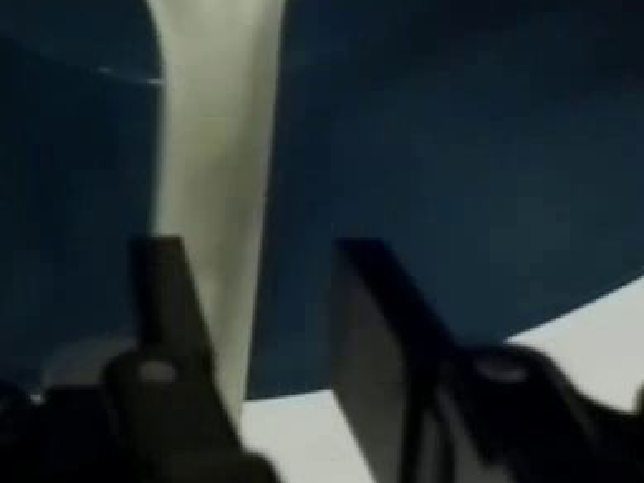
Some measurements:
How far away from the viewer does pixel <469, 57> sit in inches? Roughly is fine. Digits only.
9

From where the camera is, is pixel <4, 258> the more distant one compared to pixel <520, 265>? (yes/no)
No.

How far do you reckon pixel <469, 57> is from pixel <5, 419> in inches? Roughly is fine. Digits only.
6

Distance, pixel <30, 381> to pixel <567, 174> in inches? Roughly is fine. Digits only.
4

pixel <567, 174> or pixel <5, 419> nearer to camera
pixel <5, 419>

